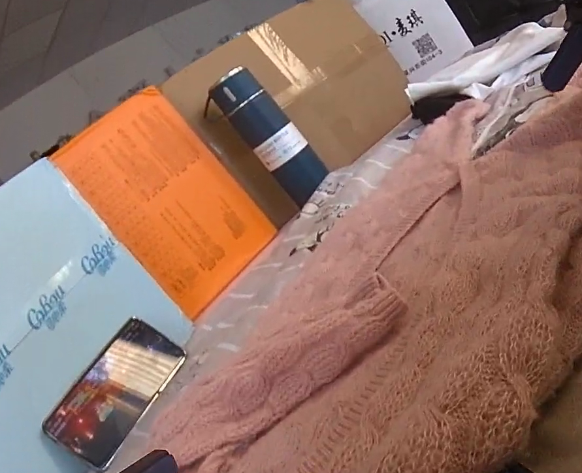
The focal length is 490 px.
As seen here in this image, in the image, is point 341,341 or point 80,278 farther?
point 80,278

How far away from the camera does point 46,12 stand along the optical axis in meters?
3.069

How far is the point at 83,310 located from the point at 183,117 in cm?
31.5

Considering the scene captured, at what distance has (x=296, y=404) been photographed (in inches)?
8.96

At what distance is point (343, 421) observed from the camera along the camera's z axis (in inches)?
7.53

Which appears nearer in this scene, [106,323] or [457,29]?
[106,323]

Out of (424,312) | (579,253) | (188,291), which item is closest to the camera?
(579,253)

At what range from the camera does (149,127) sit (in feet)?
2.098

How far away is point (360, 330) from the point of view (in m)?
0.230

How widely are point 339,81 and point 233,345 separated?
56.1cm

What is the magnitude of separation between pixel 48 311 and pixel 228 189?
1.028ft

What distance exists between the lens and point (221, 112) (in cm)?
64.9

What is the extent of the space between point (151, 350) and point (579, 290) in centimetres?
42.5

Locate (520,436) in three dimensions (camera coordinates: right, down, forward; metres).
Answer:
(0.060, 0.050, 0.109)

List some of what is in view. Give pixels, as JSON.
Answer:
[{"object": "fluffy pink cable-knit cardigan", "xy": [390, 344]}]

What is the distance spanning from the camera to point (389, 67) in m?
0.862

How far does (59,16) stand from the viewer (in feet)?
10.791

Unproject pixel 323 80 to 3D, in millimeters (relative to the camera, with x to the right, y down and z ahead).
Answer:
(49, -263, 785)
